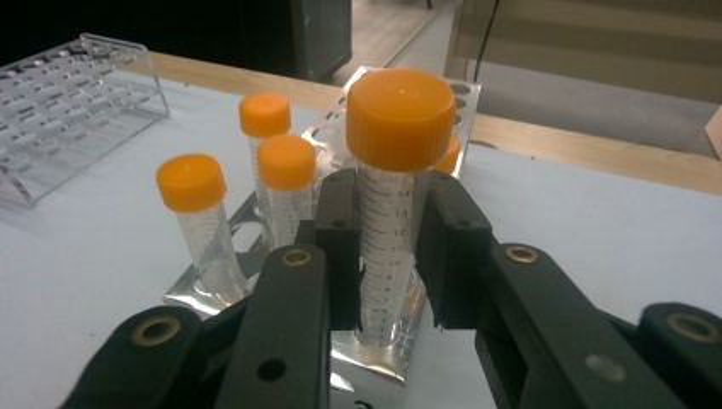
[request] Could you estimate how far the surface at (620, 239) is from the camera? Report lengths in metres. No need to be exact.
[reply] About 0.28 meters.
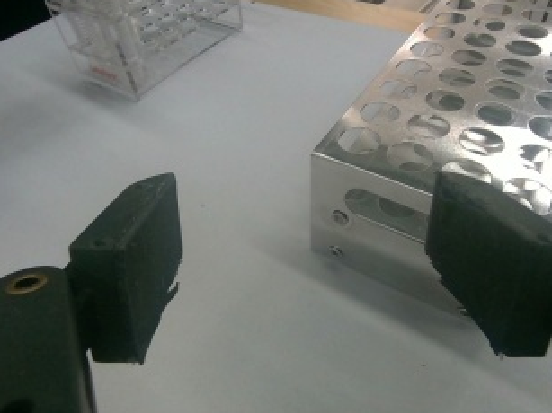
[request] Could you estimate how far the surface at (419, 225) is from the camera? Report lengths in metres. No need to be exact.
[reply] About 0.17 meters.
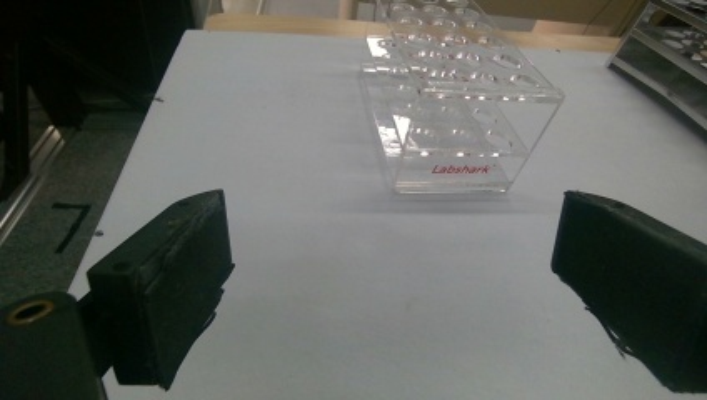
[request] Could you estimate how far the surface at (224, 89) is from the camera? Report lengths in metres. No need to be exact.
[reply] About 0.28 meters.
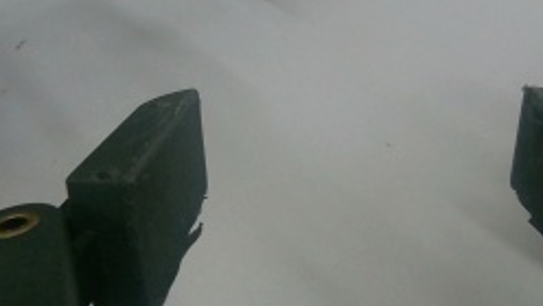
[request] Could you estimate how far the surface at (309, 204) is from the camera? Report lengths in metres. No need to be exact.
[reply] About 0.21 meters.
